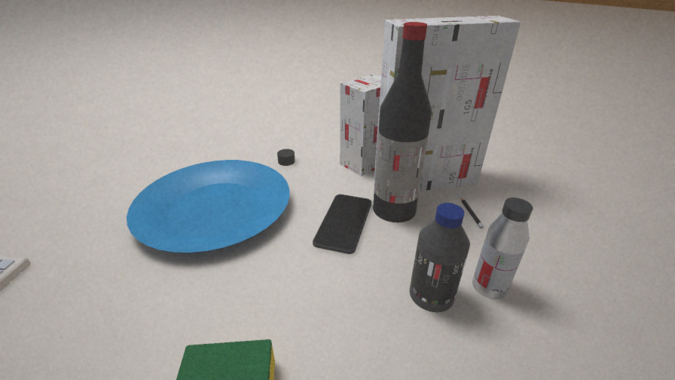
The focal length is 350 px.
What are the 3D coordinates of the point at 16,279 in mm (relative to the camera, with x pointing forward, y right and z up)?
(494, -449, -125)

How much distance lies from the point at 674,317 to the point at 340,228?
1.468 ft

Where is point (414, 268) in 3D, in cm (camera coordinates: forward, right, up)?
(44.4, 9.7, -9.8)

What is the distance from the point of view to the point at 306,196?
2.166 feet

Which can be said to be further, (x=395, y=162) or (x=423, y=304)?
(x=395, y=162)

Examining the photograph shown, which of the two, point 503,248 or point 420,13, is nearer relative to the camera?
point 503,248

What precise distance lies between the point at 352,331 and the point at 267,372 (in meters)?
0.120

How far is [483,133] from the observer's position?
63.0 cm

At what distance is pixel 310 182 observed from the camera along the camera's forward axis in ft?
2.291

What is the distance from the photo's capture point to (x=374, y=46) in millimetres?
1670

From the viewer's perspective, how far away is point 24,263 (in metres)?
0.507

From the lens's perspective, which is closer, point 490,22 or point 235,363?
point 235,363

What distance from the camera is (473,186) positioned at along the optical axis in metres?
0.688

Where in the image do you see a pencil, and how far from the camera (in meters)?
(471, 213), 0.607 meters

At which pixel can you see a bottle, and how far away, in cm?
(403, 133), 50.5 cm

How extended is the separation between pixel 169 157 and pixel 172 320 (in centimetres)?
44.5

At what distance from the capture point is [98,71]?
1.329 m

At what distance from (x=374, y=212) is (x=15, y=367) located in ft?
1.651

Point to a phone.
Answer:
(343, 224)

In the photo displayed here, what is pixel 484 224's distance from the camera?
1.948 ft
